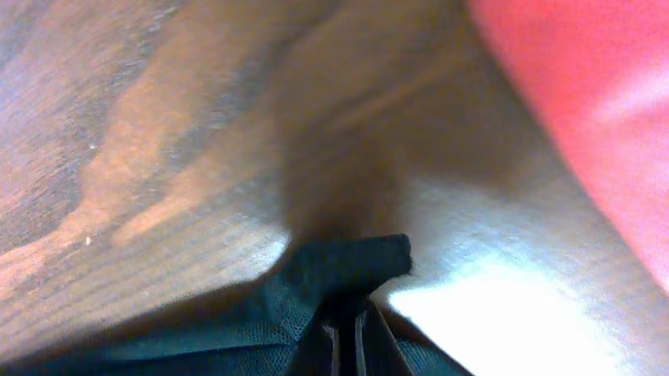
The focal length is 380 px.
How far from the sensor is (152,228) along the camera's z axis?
110mm

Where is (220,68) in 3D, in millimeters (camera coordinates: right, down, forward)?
(-27, -28, 91)

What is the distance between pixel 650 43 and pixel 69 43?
127 millimetres

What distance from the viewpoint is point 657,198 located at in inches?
3.06

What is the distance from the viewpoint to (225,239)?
0.349 ft

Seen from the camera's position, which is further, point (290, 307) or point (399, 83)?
point (290, 307)

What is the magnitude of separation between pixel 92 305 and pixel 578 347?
5.69 inches

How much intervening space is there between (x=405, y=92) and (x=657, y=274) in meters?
0.071

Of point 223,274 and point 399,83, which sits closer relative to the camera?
point 399,83

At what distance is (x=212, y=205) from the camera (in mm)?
104

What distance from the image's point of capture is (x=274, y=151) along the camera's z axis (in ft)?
0.313

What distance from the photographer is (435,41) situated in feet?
0.263

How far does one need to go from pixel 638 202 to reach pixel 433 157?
4.4 cm

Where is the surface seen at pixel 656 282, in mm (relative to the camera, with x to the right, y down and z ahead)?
(76, 22, 87)

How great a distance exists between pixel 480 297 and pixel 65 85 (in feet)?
0.396

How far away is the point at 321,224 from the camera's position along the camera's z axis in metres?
0.099

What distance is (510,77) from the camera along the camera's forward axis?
79mm

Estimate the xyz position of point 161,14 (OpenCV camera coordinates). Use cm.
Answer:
(-4.0, -4.0, 9.0)

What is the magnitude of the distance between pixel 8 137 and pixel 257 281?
0.266 ft

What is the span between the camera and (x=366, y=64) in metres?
0.084
